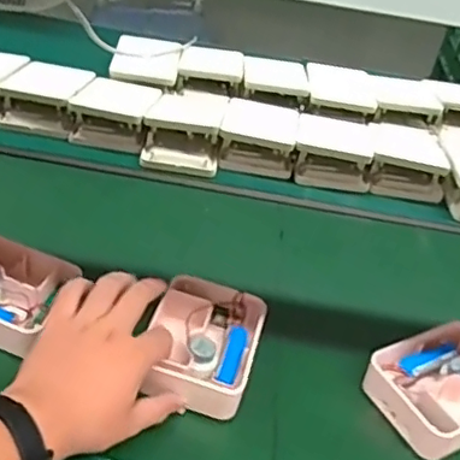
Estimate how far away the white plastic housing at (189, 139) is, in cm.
92.8
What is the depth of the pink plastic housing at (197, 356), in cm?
63.3
